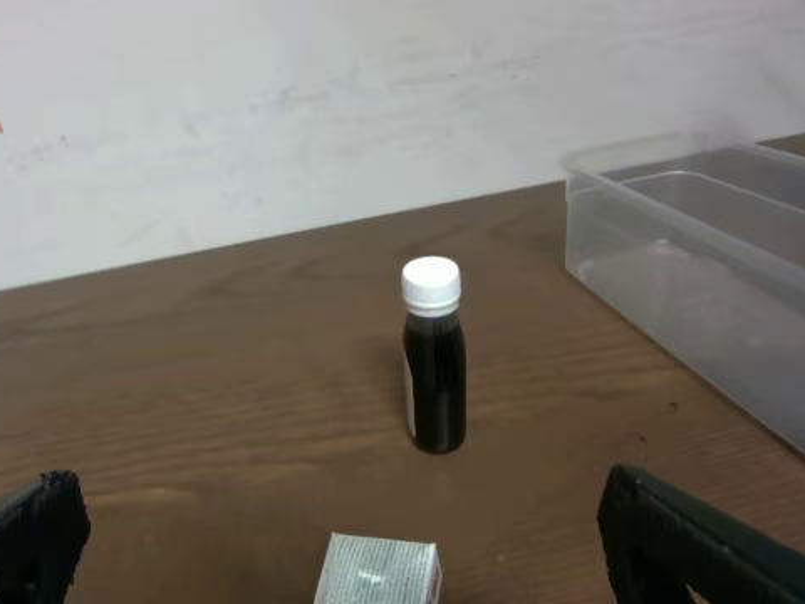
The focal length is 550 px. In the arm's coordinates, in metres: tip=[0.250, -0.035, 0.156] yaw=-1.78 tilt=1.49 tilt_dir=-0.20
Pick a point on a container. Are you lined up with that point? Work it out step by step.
Container: pixel (706, 249)
Going straight down, the gripper lands: below the image
Offset right in the image ≈ 0.209 m
Offset up in the image ≈ 0.219 m
Image right, in the arm's axes = (cos(yaw), sin(yaw)) = (cos(-1.78), sin(-1.78)) = (-0.208, -0.978)
Image up, in the arm's axes = (-sin(yaw), cos(yaw)) = (0.978, -0.208)
Move = offset right × image right + offset up × image up = 0.209 × (-0.208, -0.978) + 0.219 × (0.978, -0.208) = (0.171, -0.250) m
New position = tip + move = (0.250, -0.035) + (0.171, -0.250) = (0.421, -0.285) m
Length of the move = √(0.171² + (-0.250)²) = 0.303 m
Lined up (within 0.02 m)? 0.303 ≥ 0.02, so no
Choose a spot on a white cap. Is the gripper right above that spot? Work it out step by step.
White cap: pixel (431, 270)
Going straight down, the gripper lands: below the image
Offset right in the image ≈ 0.047 m
Offset up in the image ≈ 0.184 m
Image right, in the arm's axes = (cos(yaw), sin(yaw)) = (cos(-1.78), sin(-1.78)) = (-0.208, -0.978)
Image up, in the arm's axes = (-sin(yaw), cos(yaw)) = (0.978, -0.208)
Move = offset right × image right + offset up × image up = 0.047 × (-0.208, -0.978) + 0.184 × (0.978, -0.208) = (0.170, -0.084) m
New position = tip + move = (0.250, -0.035) + (0.170, -0.084) = (0.420, -0.119) m
Length of the move = √(0.170² + (-0.084)²) = 0.190 m
Lined up (within 0.02 m)? 0.190 ≥ 0.02, so no
